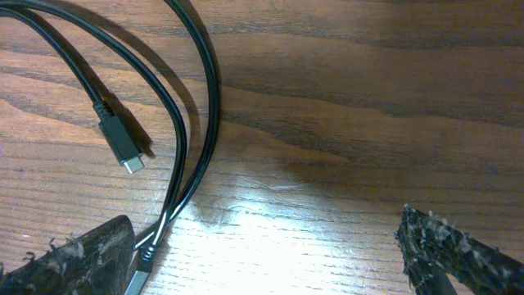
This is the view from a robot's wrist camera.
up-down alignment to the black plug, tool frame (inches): 0.7 up
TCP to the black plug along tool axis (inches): 1.5
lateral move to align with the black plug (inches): 2.4 left
